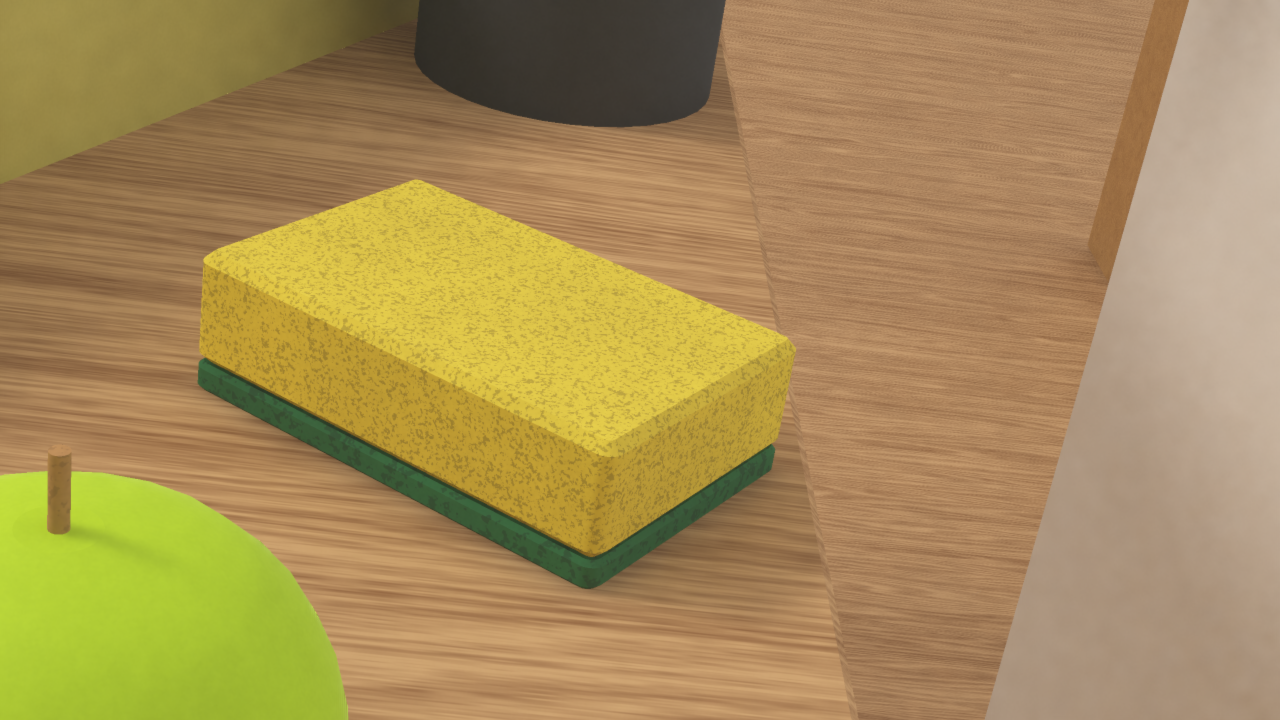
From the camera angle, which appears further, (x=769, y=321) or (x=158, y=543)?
(x=769, y=321)

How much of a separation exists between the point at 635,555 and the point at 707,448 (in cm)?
2.4

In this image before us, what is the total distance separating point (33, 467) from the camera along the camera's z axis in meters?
0.344

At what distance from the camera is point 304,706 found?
8.65 inches

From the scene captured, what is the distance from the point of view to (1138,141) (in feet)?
7.733

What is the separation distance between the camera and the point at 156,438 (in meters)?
0.358

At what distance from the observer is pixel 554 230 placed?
47.0 cm

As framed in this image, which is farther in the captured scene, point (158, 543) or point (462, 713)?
point (462, 713)

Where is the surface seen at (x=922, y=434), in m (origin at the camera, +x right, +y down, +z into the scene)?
(0.289, 0.076, 1.986)

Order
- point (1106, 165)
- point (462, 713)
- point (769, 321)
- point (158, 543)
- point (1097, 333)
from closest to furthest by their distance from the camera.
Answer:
point (158, 543)
point (462, 713)
point (769, 321)
point (1097, 333)
point (1106, 165)

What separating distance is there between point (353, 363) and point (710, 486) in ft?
0.228

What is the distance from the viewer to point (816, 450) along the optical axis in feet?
6.307

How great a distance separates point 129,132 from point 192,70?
1.05 inches

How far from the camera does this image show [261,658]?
0.709 feet

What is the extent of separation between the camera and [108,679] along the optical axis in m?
0.203

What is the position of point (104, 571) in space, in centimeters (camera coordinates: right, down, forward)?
(-5.9, 2.3, 21.2)

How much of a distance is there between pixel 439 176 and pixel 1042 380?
172.5 cm
